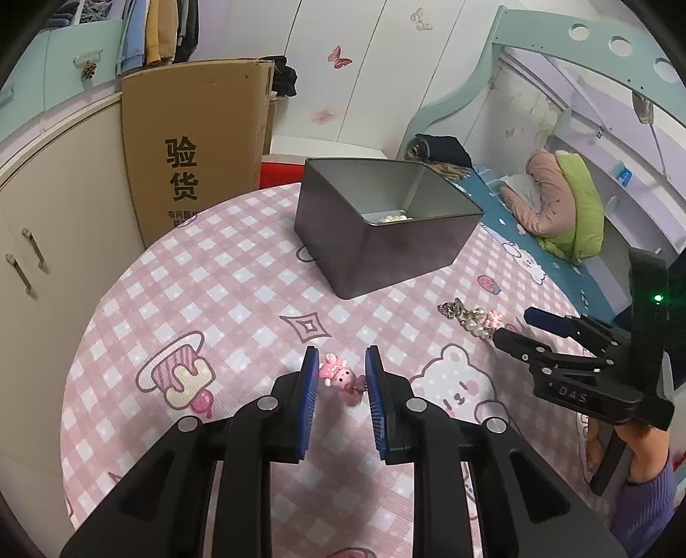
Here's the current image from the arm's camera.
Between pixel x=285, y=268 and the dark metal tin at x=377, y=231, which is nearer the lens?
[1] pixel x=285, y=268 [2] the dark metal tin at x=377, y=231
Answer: [2] the dark metal tin at x=377, y=231
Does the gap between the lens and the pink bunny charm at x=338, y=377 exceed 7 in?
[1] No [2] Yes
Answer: [1] No
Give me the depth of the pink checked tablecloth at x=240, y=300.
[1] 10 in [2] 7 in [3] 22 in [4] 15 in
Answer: [2] 7 in
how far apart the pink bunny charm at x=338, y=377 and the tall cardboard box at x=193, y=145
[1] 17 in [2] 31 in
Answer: [2] 31 in
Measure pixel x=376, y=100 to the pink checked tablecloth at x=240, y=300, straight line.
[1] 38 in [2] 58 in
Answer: [2] 58 in
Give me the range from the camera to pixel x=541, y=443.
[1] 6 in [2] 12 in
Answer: [1] 6 in
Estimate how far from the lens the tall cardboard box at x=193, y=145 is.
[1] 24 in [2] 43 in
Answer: [1] 24 in
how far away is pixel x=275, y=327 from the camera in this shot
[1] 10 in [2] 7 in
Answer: [2] 7 in
